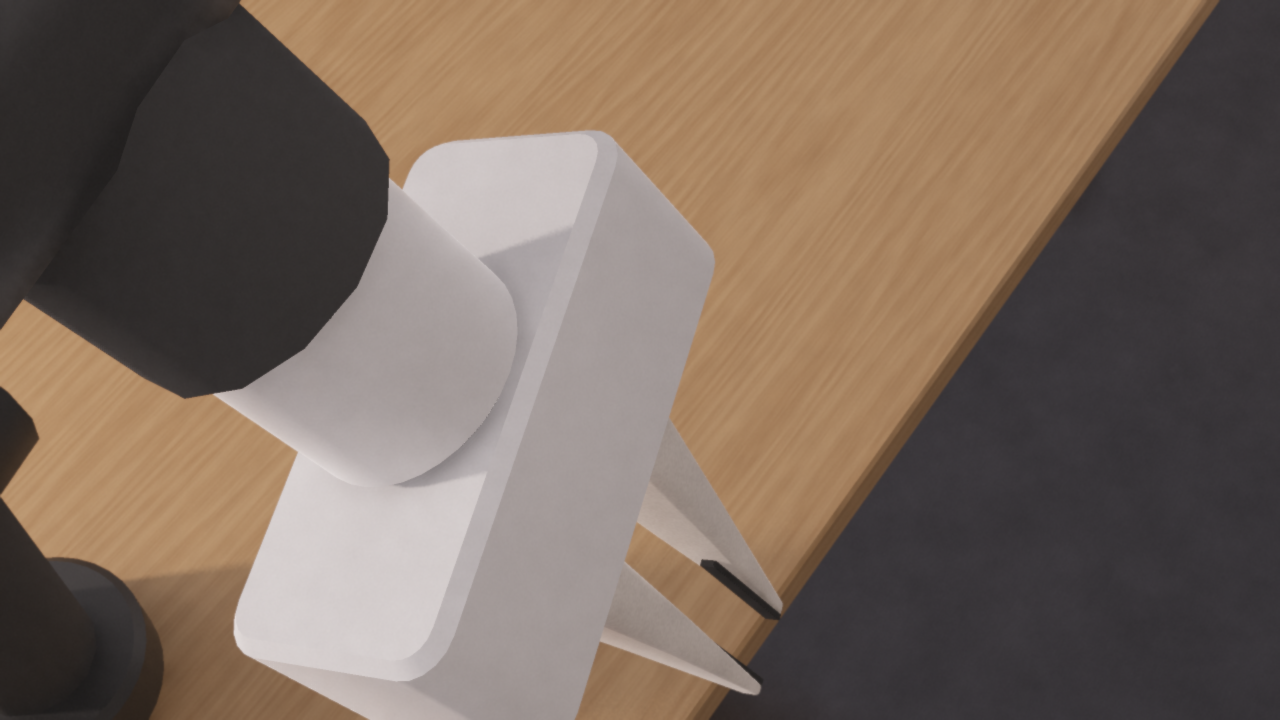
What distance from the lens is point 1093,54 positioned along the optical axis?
92.8cm

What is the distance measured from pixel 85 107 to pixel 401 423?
0.294ft

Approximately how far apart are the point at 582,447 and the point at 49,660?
17.63 inches

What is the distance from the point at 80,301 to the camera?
0.250 metres

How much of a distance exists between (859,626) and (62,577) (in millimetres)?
996

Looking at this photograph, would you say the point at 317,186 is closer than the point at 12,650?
Yes

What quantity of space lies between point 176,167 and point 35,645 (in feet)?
1.604

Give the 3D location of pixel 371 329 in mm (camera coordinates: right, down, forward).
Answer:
(-43, -5, 277)

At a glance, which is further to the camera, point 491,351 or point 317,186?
point 491,351

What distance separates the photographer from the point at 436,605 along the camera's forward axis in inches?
11.37

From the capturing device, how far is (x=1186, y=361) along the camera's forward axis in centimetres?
175.9

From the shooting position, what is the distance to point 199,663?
0.755m

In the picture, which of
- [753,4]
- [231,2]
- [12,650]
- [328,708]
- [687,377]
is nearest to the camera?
[231,2]

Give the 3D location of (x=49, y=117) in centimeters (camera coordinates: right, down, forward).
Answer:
(-7.3, -3.0, 21.2)

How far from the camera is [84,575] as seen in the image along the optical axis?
743 millimetres

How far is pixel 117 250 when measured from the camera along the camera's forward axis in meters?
0.242

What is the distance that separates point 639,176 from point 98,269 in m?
0.118

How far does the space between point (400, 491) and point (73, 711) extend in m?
0.461

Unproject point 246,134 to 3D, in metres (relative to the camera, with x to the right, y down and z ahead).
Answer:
(-0.057, -0.032, 0.247)

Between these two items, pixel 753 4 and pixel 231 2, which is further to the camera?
pixel 753 4

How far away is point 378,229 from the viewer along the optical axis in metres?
0.269

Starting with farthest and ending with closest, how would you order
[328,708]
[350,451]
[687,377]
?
[687,377] → [328,708] → [350,451]

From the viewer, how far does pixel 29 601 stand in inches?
25.91
